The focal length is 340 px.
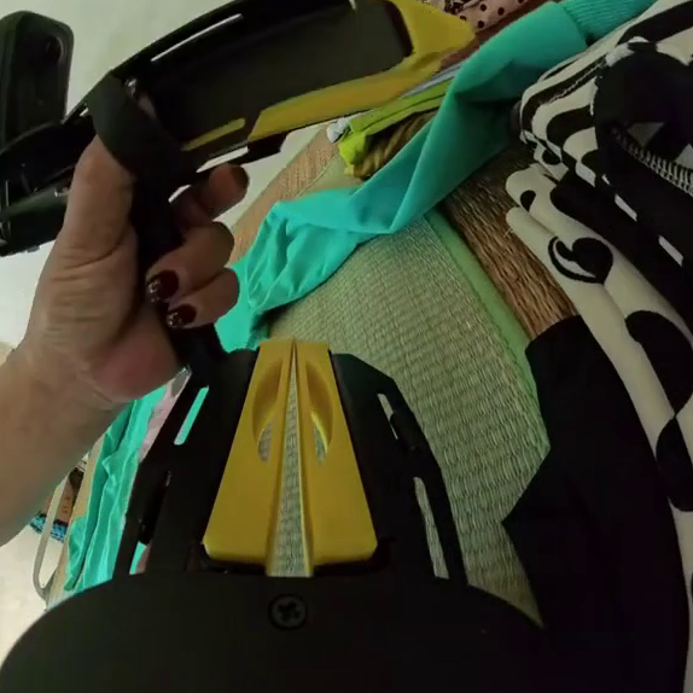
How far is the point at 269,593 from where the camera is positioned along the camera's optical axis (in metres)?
0.045

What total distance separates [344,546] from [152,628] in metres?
0.038

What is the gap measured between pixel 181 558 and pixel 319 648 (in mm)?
30

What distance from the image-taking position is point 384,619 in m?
0.044

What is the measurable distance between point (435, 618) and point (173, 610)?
0.043m

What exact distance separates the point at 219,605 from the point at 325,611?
0.017m

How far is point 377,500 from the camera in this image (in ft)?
0.227

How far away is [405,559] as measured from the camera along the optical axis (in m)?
0.058

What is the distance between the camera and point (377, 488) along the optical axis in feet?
0.235

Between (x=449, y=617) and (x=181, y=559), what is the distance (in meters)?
0.049

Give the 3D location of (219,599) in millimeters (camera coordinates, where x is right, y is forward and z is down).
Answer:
(-19, 42, 41)

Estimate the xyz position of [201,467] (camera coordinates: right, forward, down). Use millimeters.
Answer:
(-32, 68, 28)

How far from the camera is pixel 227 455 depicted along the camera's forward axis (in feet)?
0.237

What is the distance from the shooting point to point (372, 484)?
0.237 ft

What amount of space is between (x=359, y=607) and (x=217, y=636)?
0.075ft

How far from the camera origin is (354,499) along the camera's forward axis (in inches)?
2.70

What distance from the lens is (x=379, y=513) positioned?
66mm

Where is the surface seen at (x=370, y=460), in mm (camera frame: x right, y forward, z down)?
(6, 77, 27)
